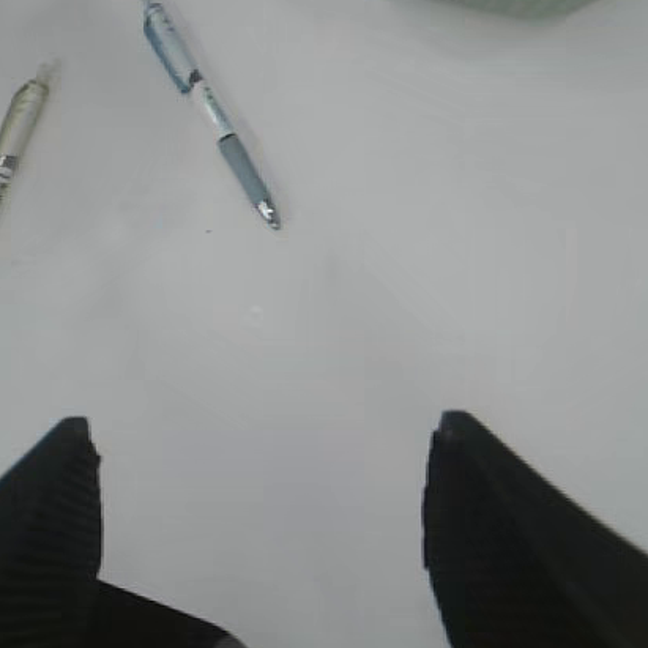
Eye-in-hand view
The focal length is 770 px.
Is the light-blue pen at (160, 29) rightward of where the gripper currently is?
Answer: nope
Camera-to-light-blue pen at (160, 29) range?
Answer: About 421mm.
For the gripper to line up with the light-blue pen at (160, 29), what vertical move in the gripper's frame is needed?
Answer: 20mm up relative to the gripper axis.
